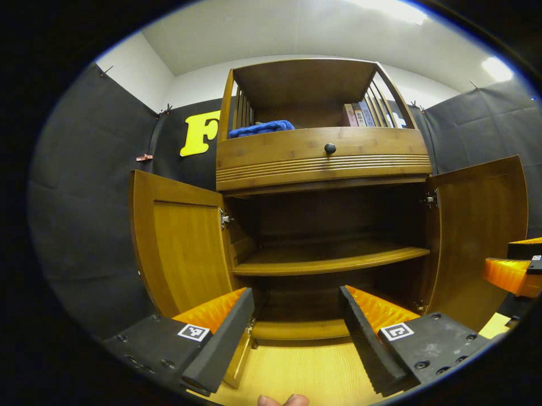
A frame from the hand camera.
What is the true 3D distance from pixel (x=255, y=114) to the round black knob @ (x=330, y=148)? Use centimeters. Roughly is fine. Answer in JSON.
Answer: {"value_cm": 66}
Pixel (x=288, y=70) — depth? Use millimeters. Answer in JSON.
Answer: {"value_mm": 524}
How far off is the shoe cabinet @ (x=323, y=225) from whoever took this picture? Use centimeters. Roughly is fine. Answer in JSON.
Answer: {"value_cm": 71}
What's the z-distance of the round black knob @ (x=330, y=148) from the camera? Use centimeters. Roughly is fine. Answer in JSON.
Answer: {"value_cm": 37}
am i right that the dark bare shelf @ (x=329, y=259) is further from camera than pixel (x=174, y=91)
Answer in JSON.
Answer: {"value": false}
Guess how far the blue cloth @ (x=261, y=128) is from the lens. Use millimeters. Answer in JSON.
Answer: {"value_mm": 468}
